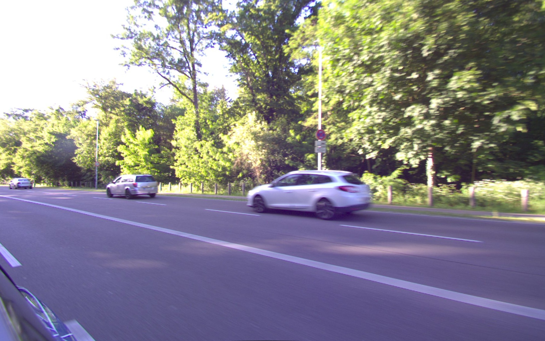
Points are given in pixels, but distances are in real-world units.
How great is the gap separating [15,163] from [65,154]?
1895 centimetres

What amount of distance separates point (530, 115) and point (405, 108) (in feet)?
13.6

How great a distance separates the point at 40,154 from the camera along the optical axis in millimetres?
41977

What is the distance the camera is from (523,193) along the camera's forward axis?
11824 millimetres

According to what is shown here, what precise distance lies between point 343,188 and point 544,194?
9723 millimetres

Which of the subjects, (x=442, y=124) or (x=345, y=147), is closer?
(x=442, y=124)

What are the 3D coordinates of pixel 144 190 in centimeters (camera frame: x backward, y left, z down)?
(-1582, 694, 116)

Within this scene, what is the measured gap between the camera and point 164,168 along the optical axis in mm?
33157

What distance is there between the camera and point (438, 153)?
15.1 meters

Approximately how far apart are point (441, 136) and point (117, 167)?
36268 millimetres

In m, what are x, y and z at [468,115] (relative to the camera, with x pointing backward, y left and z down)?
(-11.71, -8.29, -2.15)

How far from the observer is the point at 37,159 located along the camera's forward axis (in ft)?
136

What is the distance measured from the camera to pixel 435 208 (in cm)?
1214

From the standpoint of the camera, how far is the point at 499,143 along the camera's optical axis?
1049cm

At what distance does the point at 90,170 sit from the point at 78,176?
15.5 ft

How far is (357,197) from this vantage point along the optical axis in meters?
7.76

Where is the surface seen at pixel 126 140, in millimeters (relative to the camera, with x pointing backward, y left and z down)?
(-30850, 15476, -3035)

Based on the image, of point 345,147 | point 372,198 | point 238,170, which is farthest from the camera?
point 238,170

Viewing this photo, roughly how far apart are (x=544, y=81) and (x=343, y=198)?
7.78 metres

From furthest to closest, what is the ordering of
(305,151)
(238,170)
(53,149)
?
(53,149), (238,170), (305,151)

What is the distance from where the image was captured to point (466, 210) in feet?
36.7

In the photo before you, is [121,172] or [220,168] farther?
[121,172]

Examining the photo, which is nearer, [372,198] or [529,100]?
[372,198]
